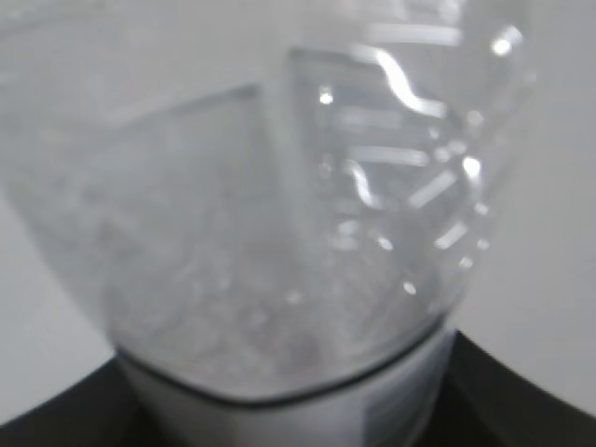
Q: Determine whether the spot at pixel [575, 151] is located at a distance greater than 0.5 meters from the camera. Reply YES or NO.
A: NO
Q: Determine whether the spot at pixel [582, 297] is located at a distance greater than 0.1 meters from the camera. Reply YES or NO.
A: YES
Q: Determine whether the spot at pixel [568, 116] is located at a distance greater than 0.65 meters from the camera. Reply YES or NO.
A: NO
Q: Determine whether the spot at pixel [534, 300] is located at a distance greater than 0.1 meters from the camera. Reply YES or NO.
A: YES
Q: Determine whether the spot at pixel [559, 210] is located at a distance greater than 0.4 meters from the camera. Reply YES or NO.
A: NO
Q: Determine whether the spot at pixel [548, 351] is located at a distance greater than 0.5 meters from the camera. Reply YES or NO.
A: NO
